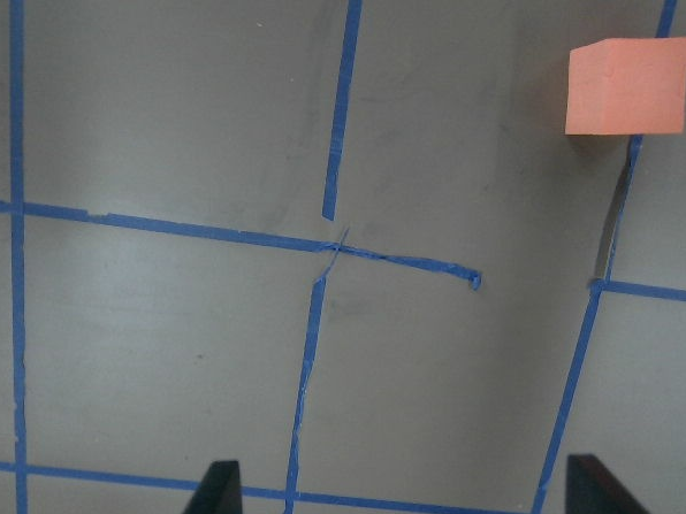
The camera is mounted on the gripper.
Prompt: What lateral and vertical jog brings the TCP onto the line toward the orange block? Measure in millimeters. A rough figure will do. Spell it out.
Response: One hundred sixty-nine millimetres to the right / one hundred sixty-nine millimetres up.

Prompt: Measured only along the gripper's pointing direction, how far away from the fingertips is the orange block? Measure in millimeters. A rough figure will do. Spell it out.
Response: Two hundred twenty-five millimetres.

